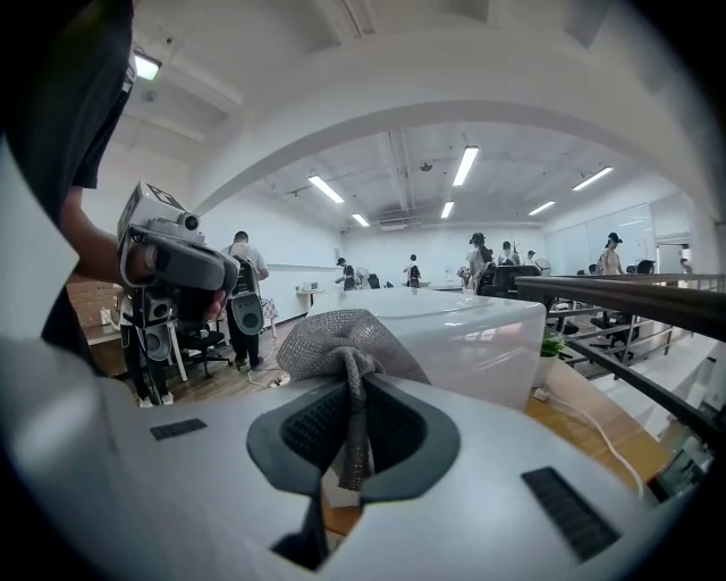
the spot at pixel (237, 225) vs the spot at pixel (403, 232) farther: the spot at pixel (403, 232)
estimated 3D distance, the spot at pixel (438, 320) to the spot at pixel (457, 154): 4.37 metres
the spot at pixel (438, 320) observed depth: 0.16 metres
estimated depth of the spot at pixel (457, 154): 2.82 metres
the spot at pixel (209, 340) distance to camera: 1.72 metres
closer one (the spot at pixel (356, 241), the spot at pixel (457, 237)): the spot at pixel (457, 237)
